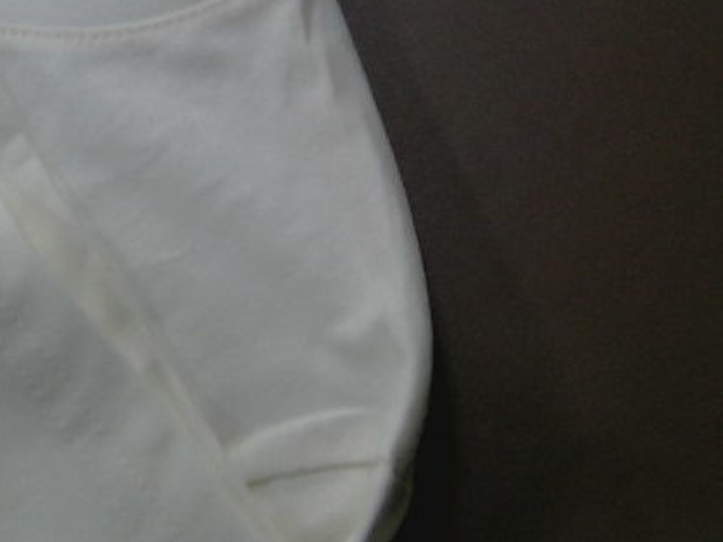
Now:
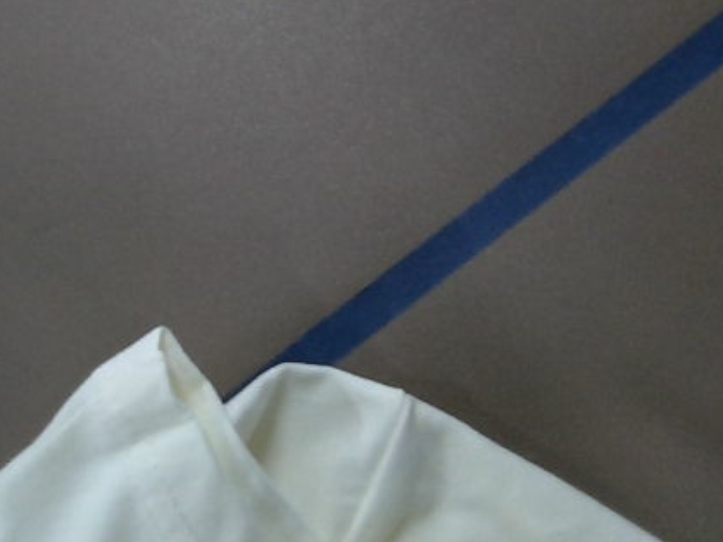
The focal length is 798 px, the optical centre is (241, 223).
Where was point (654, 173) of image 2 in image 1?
out of view
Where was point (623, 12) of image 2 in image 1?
out of view
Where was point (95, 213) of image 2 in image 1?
out of view
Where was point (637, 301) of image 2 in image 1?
out of view
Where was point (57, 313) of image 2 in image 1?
out of view
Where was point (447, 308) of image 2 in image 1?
out of view
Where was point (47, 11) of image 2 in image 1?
out of view
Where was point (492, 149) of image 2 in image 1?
out of view
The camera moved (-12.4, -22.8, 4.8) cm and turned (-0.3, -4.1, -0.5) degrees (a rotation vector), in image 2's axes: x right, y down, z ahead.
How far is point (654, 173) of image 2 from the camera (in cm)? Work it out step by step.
In image 1: out of view, so can't triangulate
Estimated depth ≈ 18.2 cm
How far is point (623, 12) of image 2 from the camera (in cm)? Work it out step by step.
In image 1: out of view, so can't triangulate
Estimated depth ≈ 19.1 cm
